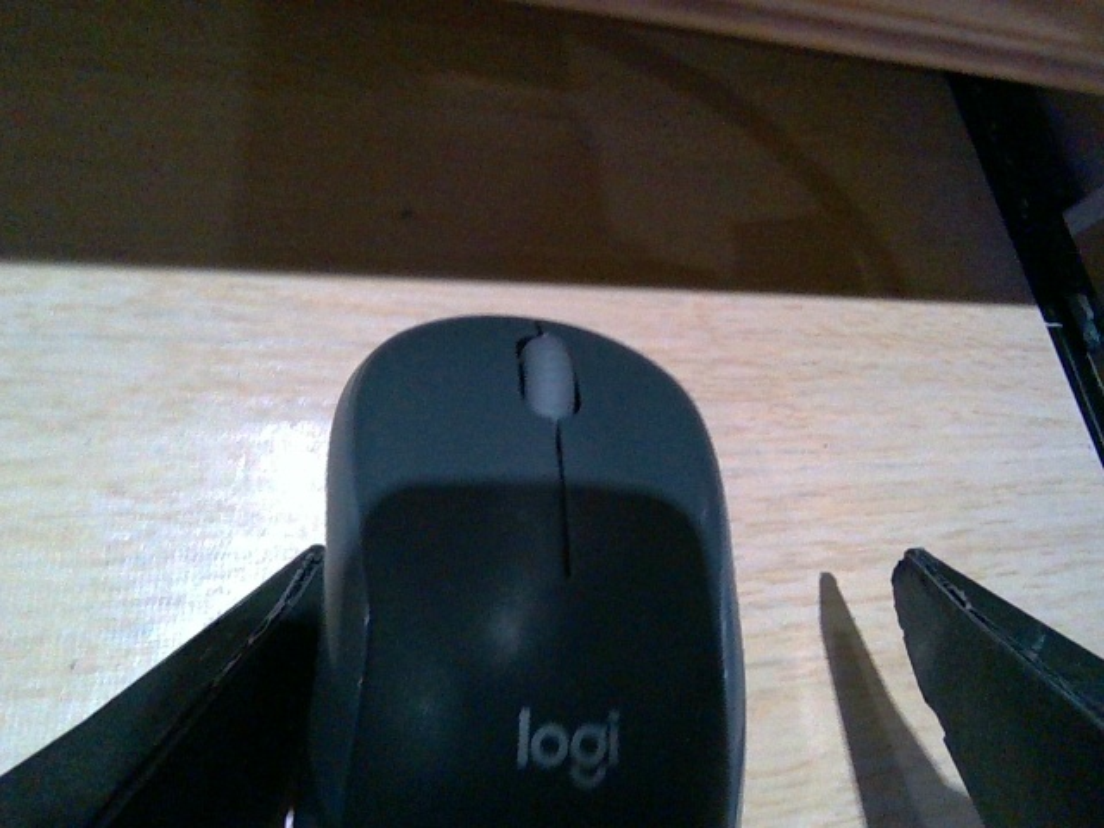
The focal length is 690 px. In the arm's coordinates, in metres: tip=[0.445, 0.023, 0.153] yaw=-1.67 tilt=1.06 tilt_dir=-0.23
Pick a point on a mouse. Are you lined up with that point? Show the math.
Mouse: at (526, 604)
Spot straight below the gripper: (606, 576)
Offset right in the picture ~ -0.016 m
Offset up in the picture ~ -0.011 m
Picture right, in the arm's axes = (cos(yaw), sin(yaw)) = (cos(-1.67), sin(-1.67)) = (-0.099, -0.995)
Picture up, in the arm's axes = (-sin(yaw), cos(yaw)) = (0.995, -0.099)
Move = offset right * picture right + offset up * picture up = -0.016 * (-0.099, -0.995) + (-0.011) * (0.995, -0.099) = (-0.009, 0.017) m
Goal = tip + move = (0.445, 0.023) + (-0.009, 0.017) = (0.436, 0.040) m
Length of the move = sqrt((-0.009)**2 + 0.017**2) = 0.019 m
Lined up (within 0.02 m)? 0.019 < 0.02, so yes
